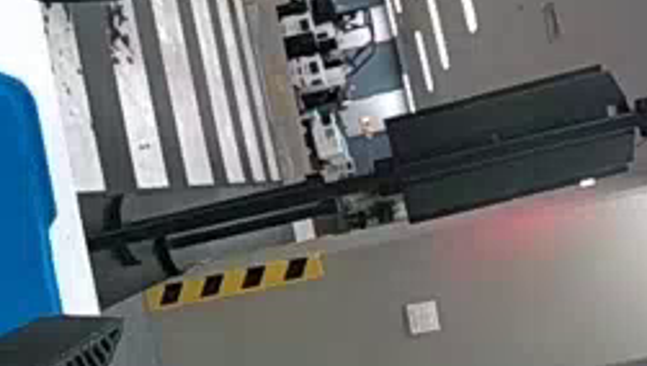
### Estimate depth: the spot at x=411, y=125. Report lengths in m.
1.744 m.

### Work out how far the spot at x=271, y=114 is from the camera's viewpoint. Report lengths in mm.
7353 mm.

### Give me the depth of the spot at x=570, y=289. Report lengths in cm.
234.9 cm.

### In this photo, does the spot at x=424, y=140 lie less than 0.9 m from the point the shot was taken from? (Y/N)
N.

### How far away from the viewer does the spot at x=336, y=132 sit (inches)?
330.2 in.

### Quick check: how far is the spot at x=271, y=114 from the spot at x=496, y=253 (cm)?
530.9 cm.

